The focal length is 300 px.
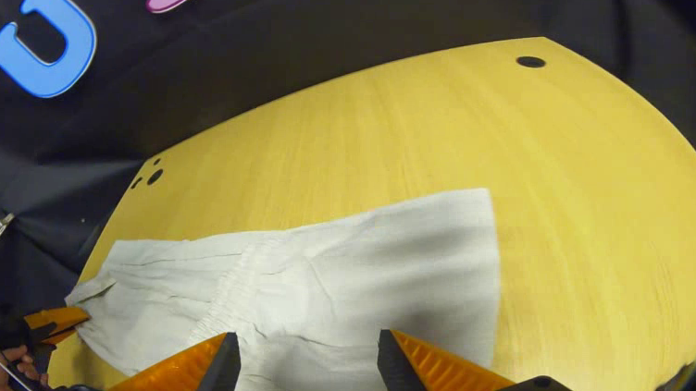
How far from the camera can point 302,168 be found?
1.438 feet

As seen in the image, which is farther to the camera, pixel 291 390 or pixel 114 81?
pixel 114 81

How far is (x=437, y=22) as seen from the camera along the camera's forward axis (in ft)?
1.580

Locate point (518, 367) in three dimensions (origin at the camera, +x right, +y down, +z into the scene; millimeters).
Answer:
(128, 132, 151)

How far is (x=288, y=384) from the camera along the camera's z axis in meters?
0.188

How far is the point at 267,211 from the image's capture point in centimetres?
39.6

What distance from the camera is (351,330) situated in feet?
0.715

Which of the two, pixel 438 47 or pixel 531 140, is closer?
pixel 531 140

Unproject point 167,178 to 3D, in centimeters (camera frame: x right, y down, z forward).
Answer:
(-44.0, -5.3, 63.6)

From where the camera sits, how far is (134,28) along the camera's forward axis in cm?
40.3

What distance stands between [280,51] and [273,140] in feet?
0.706

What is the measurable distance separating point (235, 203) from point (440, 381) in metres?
0.416

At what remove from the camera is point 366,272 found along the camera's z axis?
0.258 m

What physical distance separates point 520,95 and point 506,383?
439 mm

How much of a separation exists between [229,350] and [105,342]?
1.293 ft

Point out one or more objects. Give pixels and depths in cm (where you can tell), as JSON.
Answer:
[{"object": "yellow wooden table", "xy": [589, 222]}, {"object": "pale trousers", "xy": [301, 306], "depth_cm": 24.8}, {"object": "elastic waistband", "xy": [236, 288], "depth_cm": 28.4}]

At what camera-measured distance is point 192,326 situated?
27.0cm

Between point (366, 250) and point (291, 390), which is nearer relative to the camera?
point (291, 390)
